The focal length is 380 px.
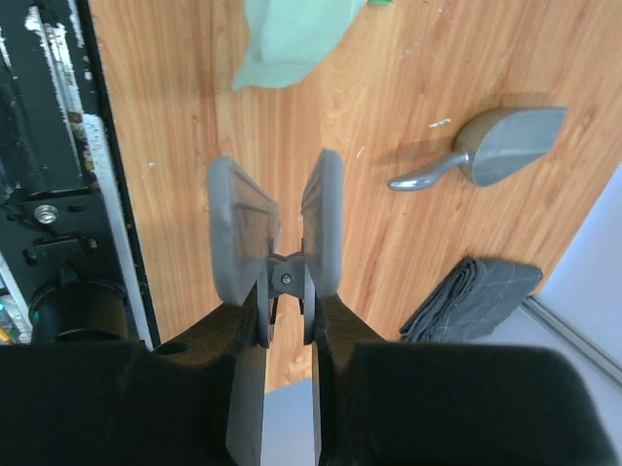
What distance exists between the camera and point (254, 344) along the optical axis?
0.078 m

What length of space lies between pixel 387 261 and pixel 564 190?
31.9 cm

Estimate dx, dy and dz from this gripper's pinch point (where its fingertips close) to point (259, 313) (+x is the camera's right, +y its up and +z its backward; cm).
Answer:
(-0.7, -0.3, 4.6)

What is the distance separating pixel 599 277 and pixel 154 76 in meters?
0.778

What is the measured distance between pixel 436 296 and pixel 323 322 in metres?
0.514

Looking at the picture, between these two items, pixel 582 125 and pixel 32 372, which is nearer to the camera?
pixel 32 372

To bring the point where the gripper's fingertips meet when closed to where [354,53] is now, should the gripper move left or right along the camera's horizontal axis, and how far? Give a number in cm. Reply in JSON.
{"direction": "right", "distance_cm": 4.3}

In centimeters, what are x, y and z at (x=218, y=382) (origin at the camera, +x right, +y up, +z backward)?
(-1.1, -1.8, -4.6)

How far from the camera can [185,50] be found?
0.245 metres

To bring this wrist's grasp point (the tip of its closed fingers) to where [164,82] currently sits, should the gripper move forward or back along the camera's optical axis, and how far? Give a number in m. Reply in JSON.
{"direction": "forward", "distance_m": 0.102}

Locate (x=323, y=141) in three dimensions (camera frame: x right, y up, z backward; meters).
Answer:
(0.013, 0.078, -0.332)

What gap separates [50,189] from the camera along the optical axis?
0.257 meters

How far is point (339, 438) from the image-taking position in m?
0.055

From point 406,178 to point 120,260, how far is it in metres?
0.258

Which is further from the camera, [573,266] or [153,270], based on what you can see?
[573,266]

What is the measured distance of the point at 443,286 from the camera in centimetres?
55.9

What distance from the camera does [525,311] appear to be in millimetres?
787

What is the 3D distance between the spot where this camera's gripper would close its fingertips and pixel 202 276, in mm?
232

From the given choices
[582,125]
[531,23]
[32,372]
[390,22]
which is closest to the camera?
[32,372]

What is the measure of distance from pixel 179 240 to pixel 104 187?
75 millimetres

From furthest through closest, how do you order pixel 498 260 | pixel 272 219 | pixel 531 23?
1. pixel 498 260
2. pixel 531 23
3. pixel 272 219

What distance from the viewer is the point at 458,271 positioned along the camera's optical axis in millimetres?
546

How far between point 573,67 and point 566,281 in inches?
18.35

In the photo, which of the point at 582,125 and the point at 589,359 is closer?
the point at 582,125

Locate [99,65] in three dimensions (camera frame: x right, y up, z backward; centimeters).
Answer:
(-12.9, 10.3, -23.2)

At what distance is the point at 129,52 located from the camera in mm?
233

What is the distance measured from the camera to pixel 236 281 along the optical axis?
86mm
